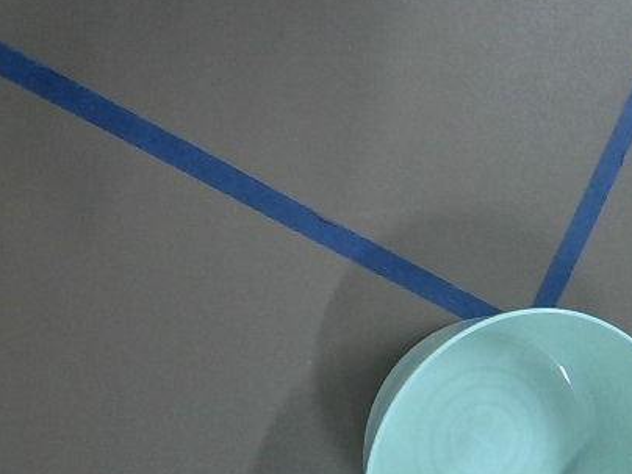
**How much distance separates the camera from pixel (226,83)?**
26 cm

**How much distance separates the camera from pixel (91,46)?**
25 cm

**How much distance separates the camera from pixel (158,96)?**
26 cm

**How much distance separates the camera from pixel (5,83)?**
25 cm

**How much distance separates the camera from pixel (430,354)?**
23 cm

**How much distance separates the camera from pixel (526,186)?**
28 cm

